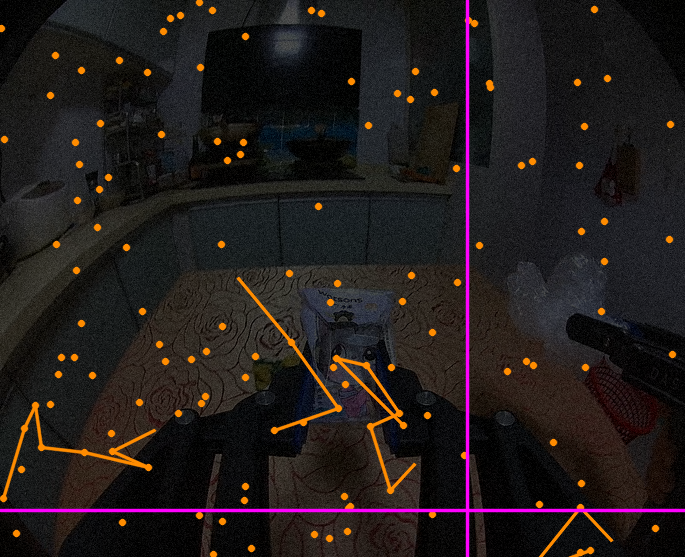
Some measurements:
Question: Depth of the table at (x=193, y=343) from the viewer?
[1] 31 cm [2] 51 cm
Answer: 1

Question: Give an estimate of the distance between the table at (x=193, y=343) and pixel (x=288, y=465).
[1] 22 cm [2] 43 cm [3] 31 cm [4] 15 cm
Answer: 1

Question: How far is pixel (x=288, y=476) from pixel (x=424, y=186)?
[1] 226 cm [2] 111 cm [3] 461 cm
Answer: 2

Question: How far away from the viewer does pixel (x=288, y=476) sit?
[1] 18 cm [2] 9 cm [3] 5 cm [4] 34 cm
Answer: 1

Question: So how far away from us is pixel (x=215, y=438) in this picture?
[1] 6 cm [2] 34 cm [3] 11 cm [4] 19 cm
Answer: 1

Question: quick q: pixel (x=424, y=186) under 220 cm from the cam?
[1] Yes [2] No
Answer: 1

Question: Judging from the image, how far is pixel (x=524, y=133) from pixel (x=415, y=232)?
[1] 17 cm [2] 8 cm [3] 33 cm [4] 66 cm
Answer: 4

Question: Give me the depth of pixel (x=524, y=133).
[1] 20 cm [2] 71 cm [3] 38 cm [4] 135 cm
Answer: 2

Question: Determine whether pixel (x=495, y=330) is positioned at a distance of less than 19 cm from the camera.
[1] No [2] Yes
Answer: 1

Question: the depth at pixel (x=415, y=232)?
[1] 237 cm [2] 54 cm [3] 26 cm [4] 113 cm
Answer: 4

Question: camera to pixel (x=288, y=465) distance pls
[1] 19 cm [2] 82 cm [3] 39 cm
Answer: 1

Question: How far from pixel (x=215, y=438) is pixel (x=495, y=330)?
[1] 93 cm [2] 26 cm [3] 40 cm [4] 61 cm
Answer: 3

